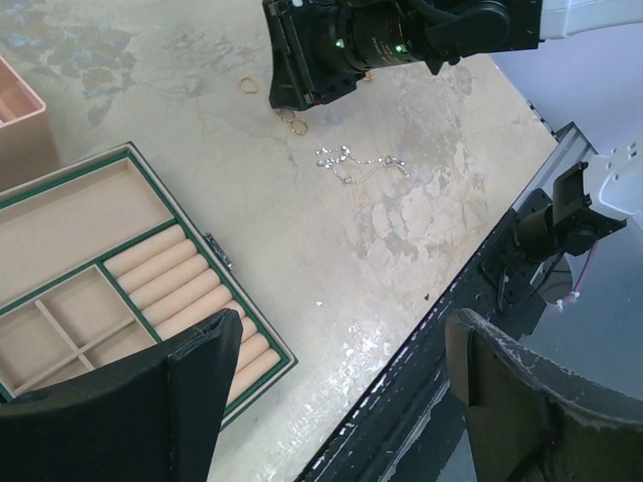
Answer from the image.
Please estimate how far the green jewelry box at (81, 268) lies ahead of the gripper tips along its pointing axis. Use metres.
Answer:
0.112 metres
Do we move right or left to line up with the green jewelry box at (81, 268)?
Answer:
left
